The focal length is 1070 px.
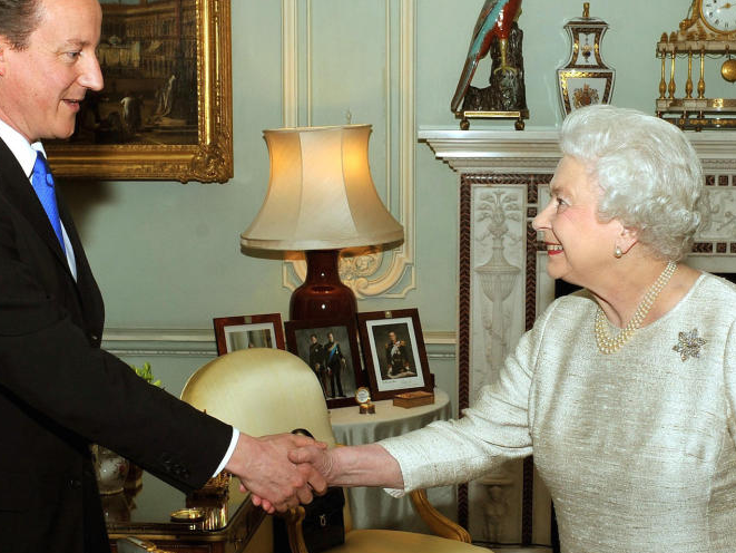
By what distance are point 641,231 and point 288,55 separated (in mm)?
2564

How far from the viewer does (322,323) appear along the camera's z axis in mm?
3806

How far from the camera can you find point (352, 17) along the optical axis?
4.16 meters

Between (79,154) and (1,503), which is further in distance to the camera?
(79,154)

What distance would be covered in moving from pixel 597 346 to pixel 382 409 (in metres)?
1.89

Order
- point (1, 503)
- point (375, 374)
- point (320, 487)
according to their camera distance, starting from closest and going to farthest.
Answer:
point (1, 503), point (320, 487), point (375, 374)

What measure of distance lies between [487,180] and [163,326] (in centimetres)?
147

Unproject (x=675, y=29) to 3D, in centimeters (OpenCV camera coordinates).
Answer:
(117, -94, 413)

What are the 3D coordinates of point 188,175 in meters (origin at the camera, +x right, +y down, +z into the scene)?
(-0.71, -0.40, 4.21)

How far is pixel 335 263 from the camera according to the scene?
3920mm

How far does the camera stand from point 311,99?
13.8 feet

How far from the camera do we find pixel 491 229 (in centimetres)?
401

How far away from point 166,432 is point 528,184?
7.69 feet

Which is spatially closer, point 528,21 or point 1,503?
point 1,503

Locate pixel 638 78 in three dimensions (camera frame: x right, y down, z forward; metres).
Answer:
(1.04, -0.76, 4.15)

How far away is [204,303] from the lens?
4.36 meters

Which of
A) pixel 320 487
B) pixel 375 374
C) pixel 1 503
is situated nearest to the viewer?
pixel 1 503

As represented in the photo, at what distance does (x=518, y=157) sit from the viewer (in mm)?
3923

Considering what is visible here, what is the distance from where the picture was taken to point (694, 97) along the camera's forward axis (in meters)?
4.11

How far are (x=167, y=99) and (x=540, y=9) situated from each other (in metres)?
1.49

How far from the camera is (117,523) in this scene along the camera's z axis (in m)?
2.44

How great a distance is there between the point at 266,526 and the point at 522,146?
1679 millimetres
